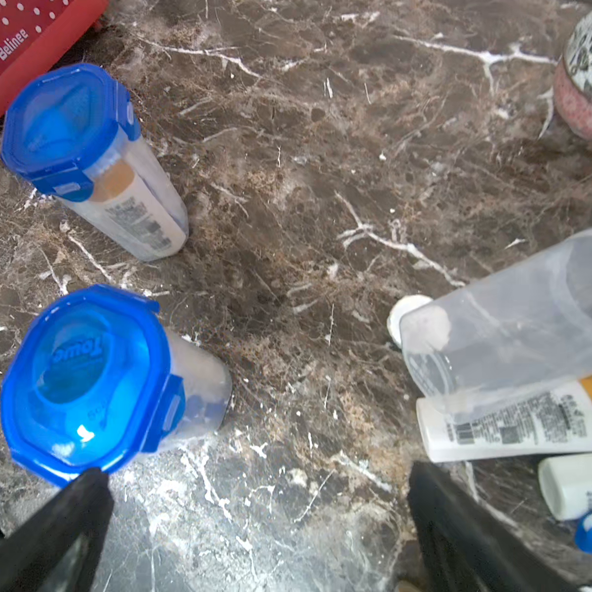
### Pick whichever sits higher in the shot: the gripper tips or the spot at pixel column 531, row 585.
the gripper tips

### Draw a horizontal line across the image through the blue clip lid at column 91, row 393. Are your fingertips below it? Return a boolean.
true

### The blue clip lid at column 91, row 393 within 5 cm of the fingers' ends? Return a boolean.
false

